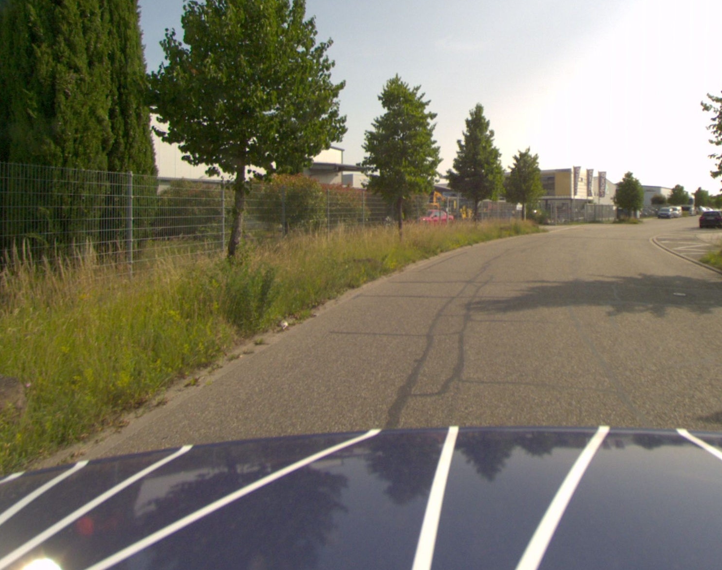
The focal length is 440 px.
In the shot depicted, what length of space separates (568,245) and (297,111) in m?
13.9

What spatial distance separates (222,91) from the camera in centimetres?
607

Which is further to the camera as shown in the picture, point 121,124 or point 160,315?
point 121,124

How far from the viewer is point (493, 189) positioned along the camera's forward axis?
2032cm

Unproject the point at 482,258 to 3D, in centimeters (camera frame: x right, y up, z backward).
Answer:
(387, 77, -1356)

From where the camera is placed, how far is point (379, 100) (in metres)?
13.5

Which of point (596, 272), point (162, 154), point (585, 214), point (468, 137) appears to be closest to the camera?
point (162, 154)

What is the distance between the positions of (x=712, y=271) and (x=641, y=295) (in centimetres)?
428

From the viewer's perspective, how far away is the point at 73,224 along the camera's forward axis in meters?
8.77

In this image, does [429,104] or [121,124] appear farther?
[429,104]

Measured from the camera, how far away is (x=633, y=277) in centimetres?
909

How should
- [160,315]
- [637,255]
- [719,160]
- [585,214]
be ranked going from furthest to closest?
1. [585,214]
2. [637,255]
3. [719,160]
4. [160,315]

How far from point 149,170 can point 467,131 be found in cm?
1492

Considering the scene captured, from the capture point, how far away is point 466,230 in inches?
747

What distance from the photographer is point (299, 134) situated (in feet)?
22.1

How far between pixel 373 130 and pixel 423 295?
7289 mm

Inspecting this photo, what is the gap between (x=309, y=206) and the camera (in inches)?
588

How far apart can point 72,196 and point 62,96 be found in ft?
5.49

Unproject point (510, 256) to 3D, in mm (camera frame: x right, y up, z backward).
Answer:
(4836, 826, -13611)

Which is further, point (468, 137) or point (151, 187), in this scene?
point (468, 137)

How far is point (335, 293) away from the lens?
8.18m

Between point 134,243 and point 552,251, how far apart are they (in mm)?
12047

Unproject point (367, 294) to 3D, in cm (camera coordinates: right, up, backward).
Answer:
(22, -16, -903)
